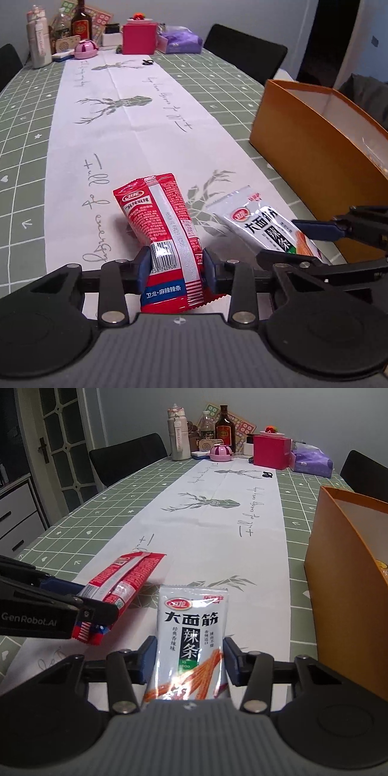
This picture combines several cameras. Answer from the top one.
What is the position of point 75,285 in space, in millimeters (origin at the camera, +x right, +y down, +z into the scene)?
(-46, 36, 73)

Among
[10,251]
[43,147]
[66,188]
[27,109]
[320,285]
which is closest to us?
[320,285]

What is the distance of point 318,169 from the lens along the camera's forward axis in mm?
250

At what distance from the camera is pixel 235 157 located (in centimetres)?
32.8

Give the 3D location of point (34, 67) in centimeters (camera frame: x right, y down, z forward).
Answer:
(-57.2, -47.2, 55.4)

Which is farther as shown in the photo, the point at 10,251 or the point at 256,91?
the point at 256,91

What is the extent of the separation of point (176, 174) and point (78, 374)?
0.260 metres

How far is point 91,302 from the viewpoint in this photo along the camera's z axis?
16.5 centimetres

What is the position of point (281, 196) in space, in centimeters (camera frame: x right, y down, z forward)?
(12.0, 0.4, 28.7)

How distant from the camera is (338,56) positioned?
1.707 metres

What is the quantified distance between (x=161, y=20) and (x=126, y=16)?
0.554 ft

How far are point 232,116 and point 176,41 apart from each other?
1.610ft

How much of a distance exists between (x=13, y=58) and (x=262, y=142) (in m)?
0.959

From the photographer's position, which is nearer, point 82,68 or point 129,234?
point 129,234

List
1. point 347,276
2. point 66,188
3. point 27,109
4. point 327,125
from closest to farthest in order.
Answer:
point 347,276 < point 327,125 < point 66,188 < point 27,109

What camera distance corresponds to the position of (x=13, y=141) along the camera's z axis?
11.45 inches

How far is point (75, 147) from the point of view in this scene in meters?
0.295

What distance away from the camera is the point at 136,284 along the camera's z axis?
9.6 cm

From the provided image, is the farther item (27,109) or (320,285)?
(27,109)

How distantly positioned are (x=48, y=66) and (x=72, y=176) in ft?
2.100

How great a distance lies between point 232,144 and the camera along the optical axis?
1.147 feet

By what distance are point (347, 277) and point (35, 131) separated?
46.1 centimetres

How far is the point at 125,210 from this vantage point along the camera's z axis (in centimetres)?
17.8
